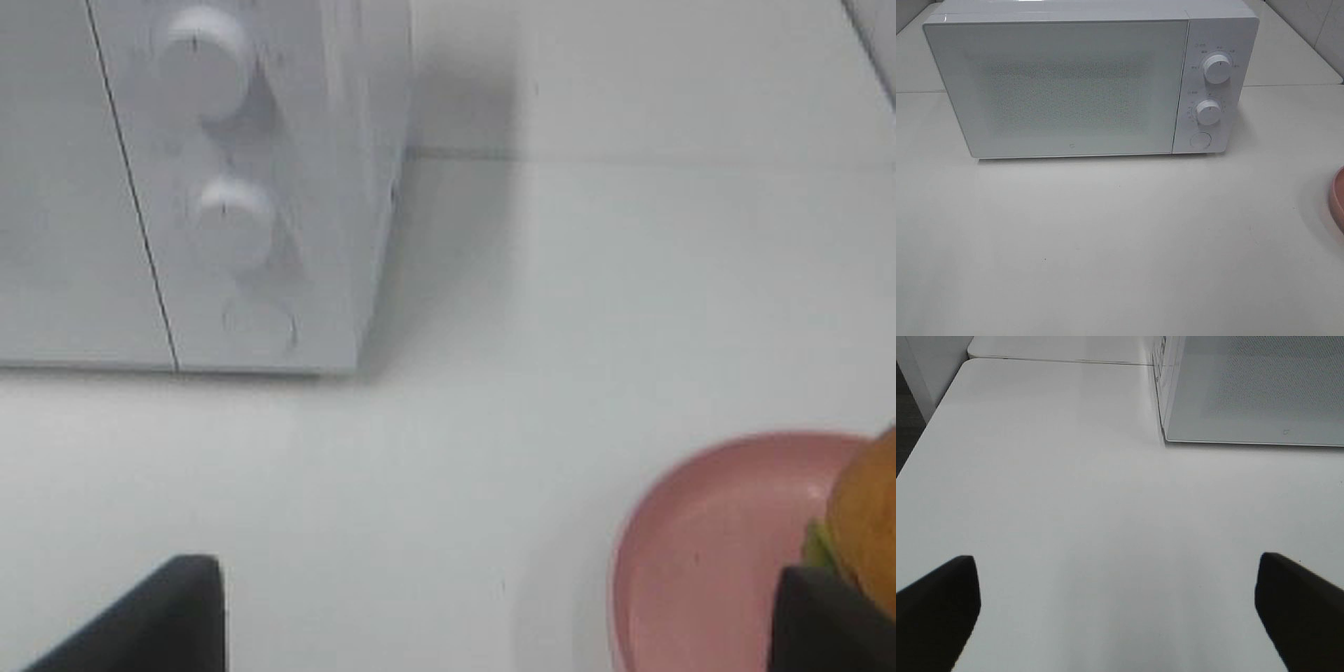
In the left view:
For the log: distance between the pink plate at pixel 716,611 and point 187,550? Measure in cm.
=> 23.4
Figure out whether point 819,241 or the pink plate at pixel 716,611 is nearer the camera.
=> pink plate at pixel 716,611
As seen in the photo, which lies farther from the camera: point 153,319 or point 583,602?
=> point 153,319
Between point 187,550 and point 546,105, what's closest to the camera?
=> point 187,550
